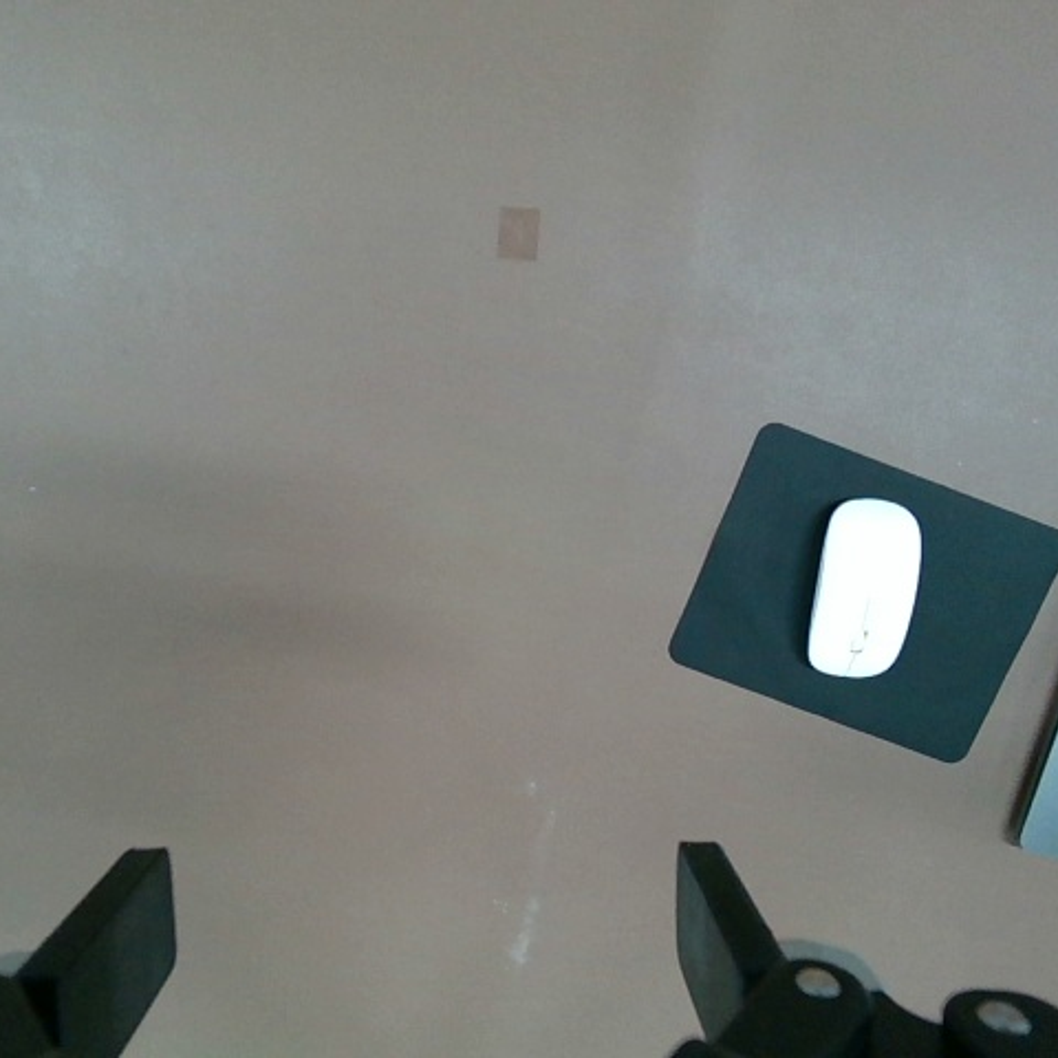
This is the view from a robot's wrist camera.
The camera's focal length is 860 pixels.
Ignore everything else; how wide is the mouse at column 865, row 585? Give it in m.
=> approx. 0.060 m
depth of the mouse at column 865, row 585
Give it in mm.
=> approx. 507 mm
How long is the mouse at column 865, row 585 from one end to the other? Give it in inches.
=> approx. 4.4 in
